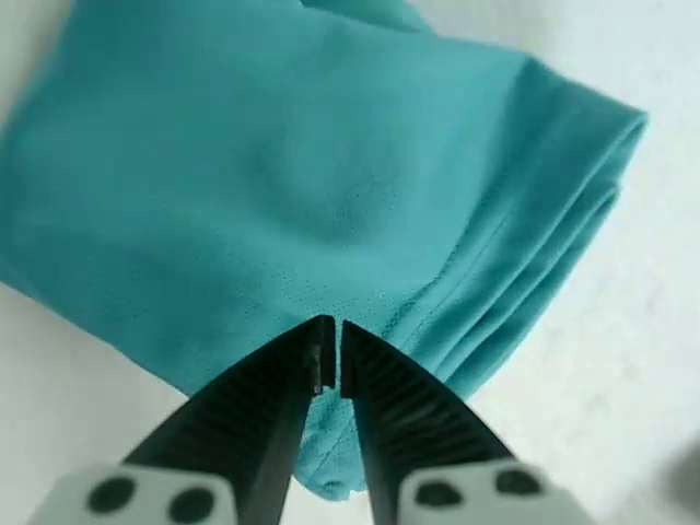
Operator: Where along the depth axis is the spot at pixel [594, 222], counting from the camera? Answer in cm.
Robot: about 16.8 centimetres
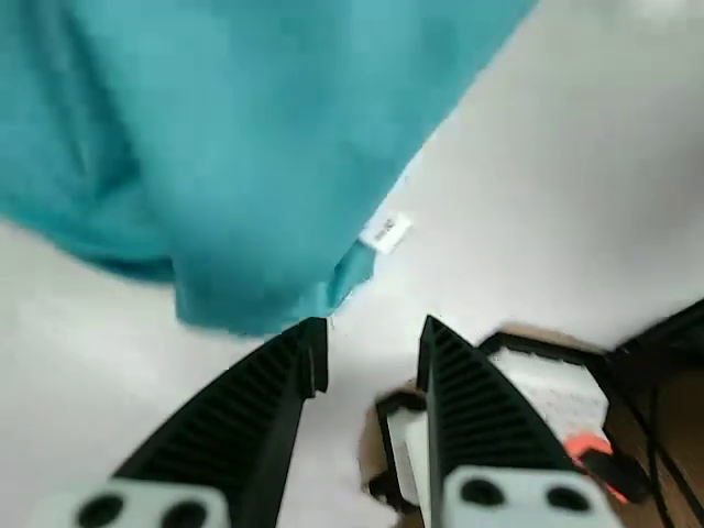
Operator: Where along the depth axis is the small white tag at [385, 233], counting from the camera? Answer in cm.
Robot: about 18.0 centimetres
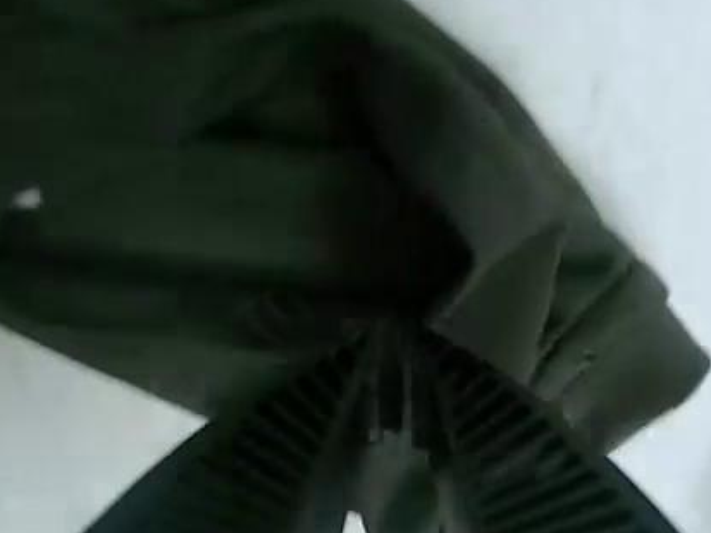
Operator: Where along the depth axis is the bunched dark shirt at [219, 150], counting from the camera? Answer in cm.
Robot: about 16.3 centimetres
